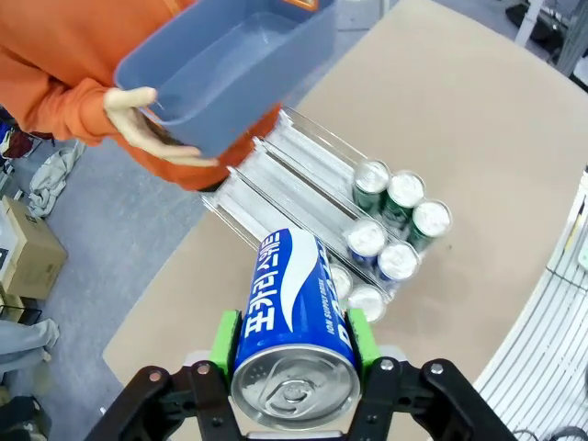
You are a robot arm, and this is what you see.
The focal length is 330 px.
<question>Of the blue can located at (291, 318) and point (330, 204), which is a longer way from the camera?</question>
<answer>point (330, 204)</answer>
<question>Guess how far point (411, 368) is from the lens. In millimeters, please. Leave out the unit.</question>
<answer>104</answer>
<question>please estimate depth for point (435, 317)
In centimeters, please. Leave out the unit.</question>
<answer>51.2</answer>
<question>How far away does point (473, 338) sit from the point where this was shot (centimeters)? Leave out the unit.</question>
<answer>48.7</answer>
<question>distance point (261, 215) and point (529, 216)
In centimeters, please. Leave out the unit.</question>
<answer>51.6</answer>
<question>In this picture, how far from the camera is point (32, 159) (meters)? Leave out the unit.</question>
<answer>2.112</answer>
